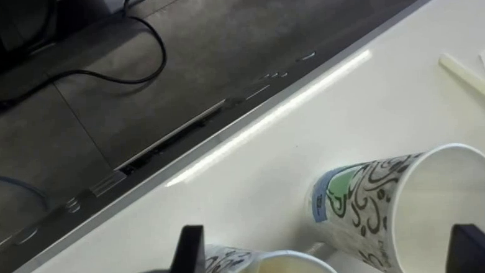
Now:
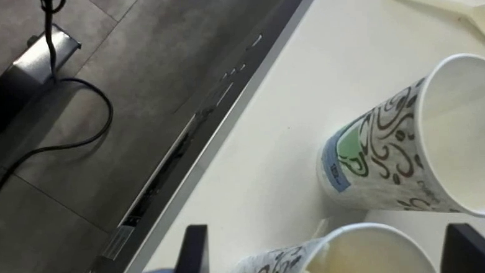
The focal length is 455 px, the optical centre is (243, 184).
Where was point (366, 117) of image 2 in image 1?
[364, 166]
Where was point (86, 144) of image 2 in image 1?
[129, 84]
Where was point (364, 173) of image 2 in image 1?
[341, 214]
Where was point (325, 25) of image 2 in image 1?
[370, 69]
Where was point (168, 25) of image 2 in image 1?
[248, 6]
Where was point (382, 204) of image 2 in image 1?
[346, 248]
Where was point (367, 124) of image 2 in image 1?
[362, 173]
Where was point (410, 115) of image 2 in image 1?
[396, 180]
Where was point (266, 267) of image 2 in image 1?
[215, 257]
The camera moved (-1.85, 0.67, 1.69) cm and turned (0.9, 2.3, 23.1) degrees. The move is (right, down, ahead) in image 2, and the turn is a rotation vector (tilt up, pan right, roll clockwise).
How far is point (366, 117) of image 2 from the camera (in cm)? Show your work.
Match in image 1: (364, 166)
Lens distortion: small
Corrected for the turn = (364, 166) rotated by (-0.9, -2.3, -23.1) degrees = (330, 131)
Parallax in x = 330 - 366 = -36 px
Pixels from centre = 330 - 243 = 87 px
Depth = (focal length * move right - pixels from centre * move ahead) / parallax = (455 * (-1.85) - 87 * 1.69) / (-36) = (-841.75 - 147.03) / (-36) = -988.78 / (-36) = 27.5 cm
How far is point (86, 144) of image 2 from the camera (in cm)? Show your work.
Match in image 1: (129, 84)
Lens distortion: small
Corrected for the turn = (129, 84) rotated by (-0.9, -2.3, -23.1) degrees = (81, 147)
Parallax in x = 81 - 86 = -5 px, too small to triangulate
Estimated depth: about 106.2 cm
